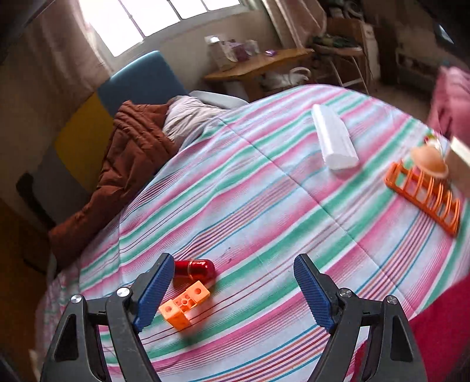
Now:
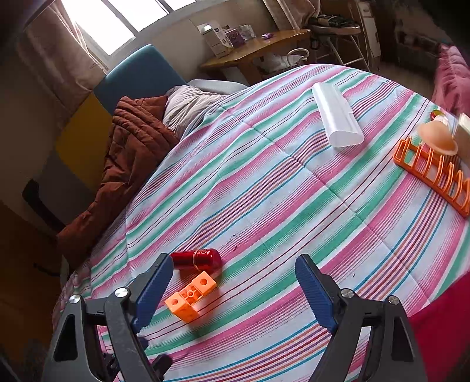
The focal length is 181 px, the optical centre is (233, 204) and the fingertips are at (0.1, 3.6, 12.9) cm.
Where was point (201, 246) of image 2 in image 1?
[196, 256]
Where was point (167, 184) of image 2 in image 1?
[164, 193]
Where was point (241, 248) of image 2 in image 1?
[235, 261]
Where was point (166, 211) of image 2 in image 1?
[162, 219]
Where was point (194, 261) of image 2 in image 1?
[189, 270]
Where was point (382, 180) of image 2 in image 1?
[373, 201]
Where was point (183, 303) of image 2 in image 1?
[177, 311]
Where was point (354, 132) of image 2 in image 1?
[349, 155]
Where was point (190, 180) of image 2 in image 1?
[187, 191]
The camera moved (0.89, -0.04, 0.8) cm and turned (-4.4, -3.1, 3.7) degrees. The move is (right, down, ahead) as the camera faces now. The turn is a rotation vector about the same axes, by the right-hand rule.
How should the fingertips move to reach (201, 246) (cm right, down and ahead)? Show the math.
Same point in image 1: (196, 256)
Lens distortion: small
Without the rotation = (196, 256) rotated by (4.4, 3.1, -3.7) degrees = (210, 243)
Disparity in x = 210 - 201 = 9 px, too small to triangulate
Depth by eye ≈ 23.2 cm
Right of the camera ≈ -4.3 cm
Down from the camera ≈ 5.4 cm
Offset = (right, down, depth) - fingertips = (-4.3, 5.4, 23.2) - (0.1, 3.6, 12.9) = (-4.4, 1.8, 10.3) cm
Between the fingers? no
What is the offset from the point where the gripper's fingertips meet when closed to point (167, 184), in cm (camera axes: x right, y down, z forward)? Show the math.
Same point in image 1: (164, 193)
Lens distortion: small
Without the rotation = (164, 193) rotated by (4.4, 3.1, -3.7) degrees = (174, 183)
Disparity in x = 174 - 167 = 7 px, too small to triangulate
Depth by eye ≈ 33.6 cm
Right of the camera ≈ -12.9 cm
Down from the camera ≈ -4.0 cm
Offset = (right, down, depth) - fingertips = (-12.9, -4.0, 33.6) - (0.1, 3.6, 12.9) = (-13.0, -7.6, 20.7) cm
Between the fingers? no
